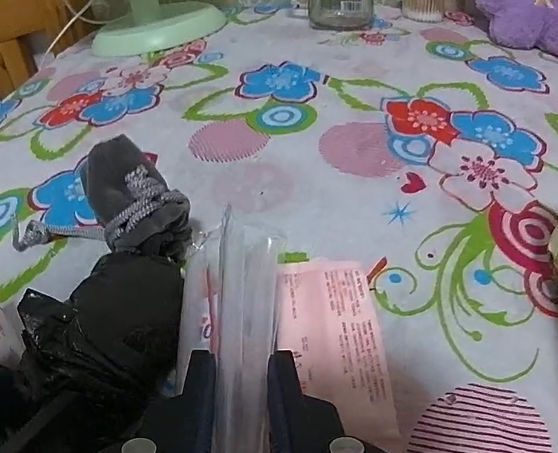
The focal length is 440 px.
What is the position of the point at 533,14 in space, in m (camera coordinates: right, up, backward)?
(0.288, 0.239, -0.386)

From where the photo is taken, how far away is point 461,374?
14.8 cm

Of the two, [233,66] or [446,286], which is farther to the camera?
[233,66]

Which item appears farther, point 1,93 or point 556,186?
point 1,93

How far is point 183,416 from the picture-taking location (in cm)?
8.7

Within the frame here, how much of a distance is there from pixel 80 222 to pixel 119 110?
0.14 m

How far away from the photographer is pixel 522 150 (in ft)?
0.84

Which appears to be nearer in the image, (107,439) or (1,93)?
(107,439)

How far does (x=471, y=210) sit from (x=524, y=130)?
4.59 inches

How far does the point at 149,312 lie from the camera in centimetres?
15.0

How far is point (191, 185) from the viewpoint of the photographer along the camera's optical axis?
0.25 m

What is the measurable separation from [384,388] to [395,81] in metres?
0.28

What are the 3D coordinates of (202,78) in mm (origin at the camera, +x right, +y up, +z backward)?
(-66, 133, -370)

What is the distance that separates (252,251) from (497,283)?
113 mm

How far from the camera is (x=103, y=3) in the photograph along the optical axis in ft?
1.89

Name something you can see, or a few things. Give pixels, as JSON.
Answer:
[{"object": "clear packet", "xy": [240, 307]}]

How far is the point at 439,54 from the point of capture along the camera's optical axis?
388mm

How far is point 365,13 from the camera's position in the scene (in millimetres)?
436
